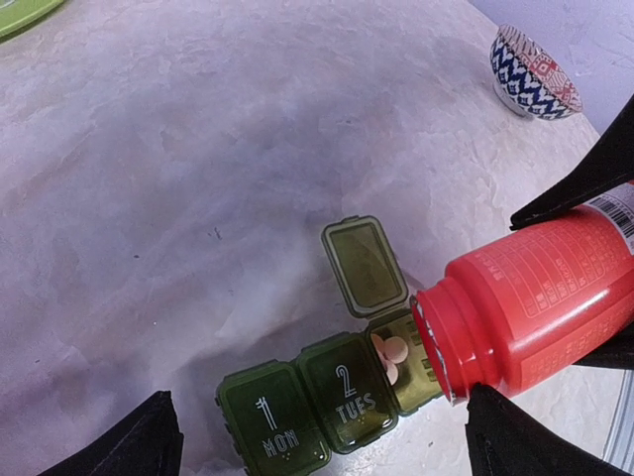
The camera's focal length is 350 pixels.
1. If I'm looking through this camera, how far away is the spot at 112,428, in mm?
67 millimeters
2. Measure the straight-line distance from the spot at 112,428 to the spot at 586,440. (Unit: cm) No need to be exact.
28 centimeters
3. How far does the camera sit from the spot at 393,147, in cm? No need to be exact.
21 centimeters
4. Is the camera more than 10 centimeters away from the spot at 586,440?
Yes
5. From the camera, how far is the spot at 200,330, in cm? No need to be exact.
13 centimeters
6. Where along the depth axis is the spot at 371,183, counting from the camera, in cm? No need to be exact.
19 centimeters
